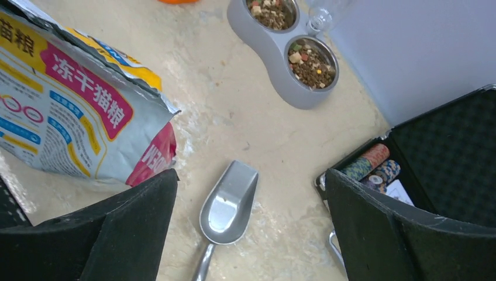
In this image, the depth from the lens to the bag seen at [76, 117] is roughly 21 centimetres.
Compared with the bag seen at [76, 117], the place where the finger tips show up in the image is lower.
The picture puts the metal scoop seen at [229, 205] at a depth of 45 centimetres.
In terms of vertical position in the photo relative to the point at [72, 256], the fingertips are further up.
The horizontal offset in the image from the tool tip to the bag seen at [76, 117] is 15 centimetres left.
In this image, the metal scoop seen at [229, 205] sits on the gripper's left.
